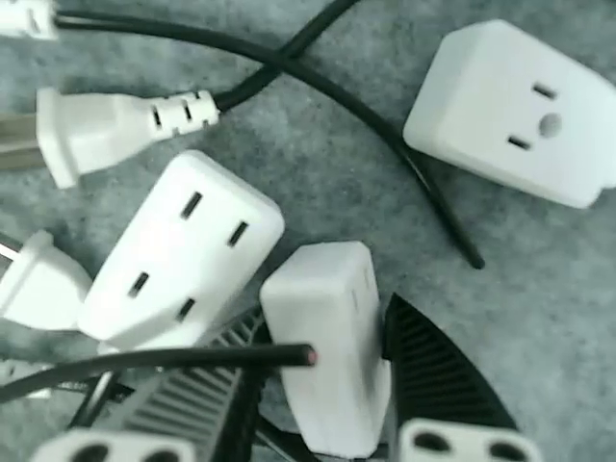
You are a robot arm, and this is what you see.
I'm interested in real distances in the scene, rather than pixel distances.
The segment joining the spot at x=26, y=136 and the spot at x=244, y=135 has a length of 5 centimetres.
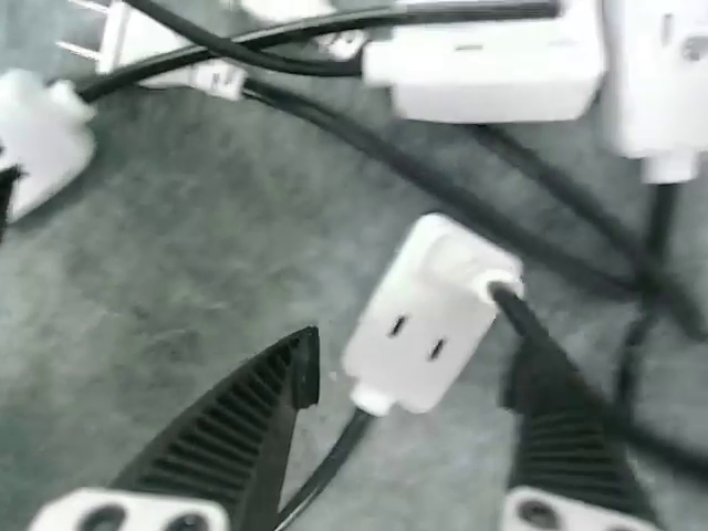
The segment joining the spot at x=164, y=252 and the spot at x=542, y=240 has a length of 11 centimetres.
